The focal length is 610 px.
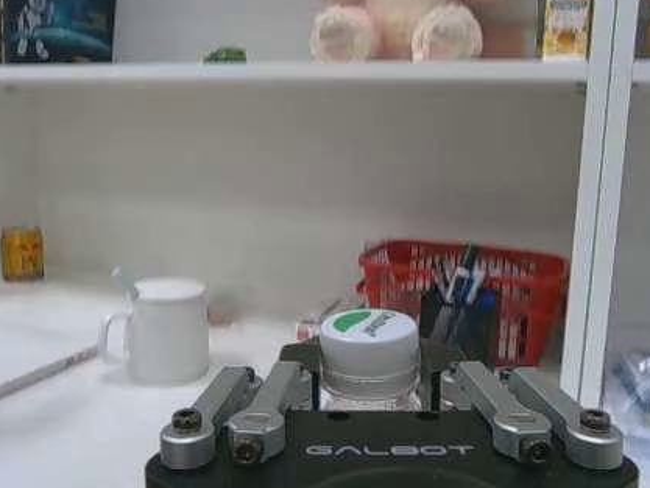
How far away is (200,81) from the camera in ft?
2.50

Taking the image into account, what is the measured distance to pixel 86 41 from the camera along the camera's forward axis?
100.3cm

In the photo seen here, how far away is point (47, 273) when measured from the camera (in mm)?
1105

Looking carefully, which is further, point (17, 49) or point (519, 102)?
point (17, 49)

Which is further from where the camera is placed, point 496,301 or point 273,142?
point 273,142

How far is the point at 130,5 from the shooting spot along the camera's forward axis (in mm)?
1019

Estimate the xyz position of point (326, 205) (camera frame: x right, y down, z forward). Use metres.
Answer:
(0.004, -0.060, 0.939)

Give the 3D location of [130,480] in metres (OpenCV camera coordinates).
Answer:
(-0.151, 0.185, 0.485)

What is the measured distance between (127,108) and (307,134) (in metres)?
0.35

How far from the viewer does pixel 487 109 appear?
0.82 meters

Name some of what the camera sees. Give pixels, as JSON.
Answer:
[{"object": "small clear bottle", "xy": [368, 357]}]

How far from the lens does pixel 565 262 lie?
2.556ft

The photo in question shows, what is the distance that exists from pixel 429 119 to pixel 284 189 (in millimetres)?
254

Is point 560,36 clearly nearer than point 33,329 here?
Yes

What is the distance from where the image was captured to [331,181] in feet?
3.05

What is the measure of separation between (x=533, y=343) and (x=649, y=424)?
0.519ft

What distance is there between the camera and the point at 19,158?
1.13m

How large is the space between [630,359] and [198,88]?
2.260 feet
